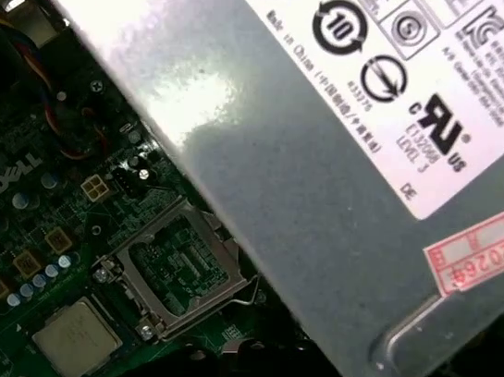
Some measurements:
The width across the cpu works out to 3.3 centimeters.
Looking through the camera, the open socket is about 18.4 centimeters away.
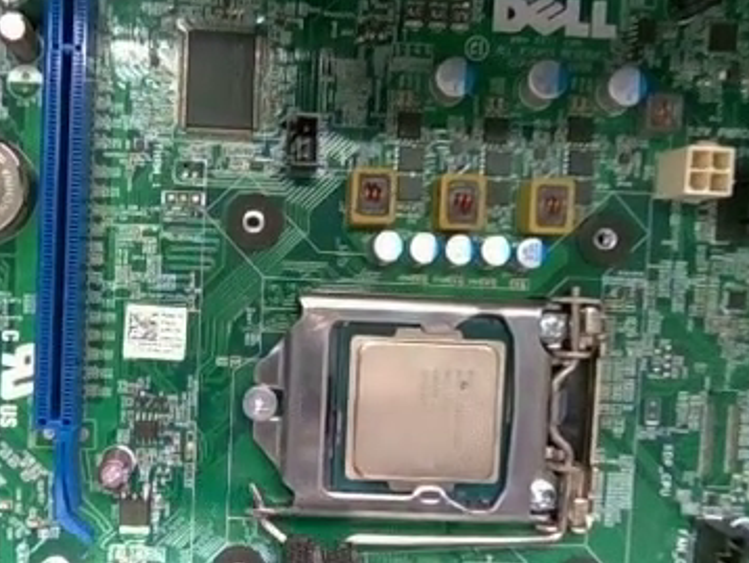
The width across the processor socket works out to 3.2 centimeters.
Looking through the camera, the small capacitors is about 16.9 centimeters away.
